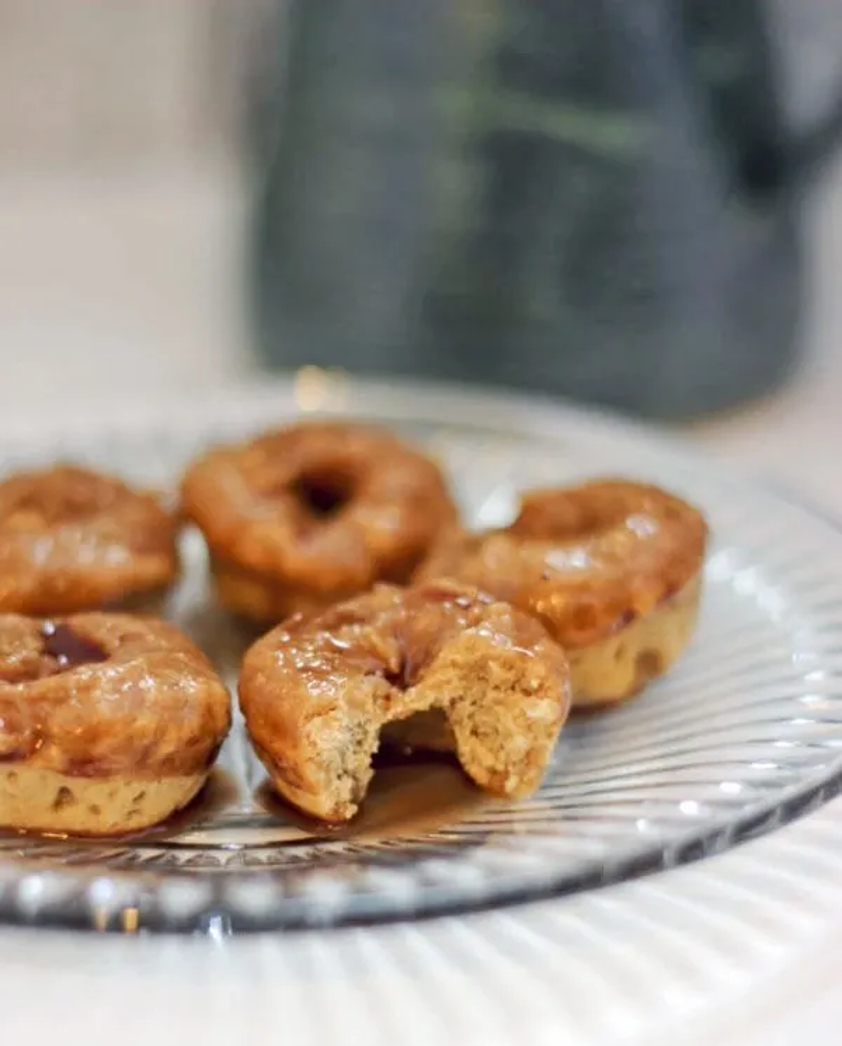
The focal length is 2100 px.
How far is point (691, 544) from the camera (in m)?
0.449
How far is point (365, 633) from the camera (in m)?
0.416
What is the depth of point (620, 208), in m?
0.543
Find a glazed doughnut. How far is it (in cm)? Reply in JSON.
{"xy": [400, 680], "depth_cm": 41.1}
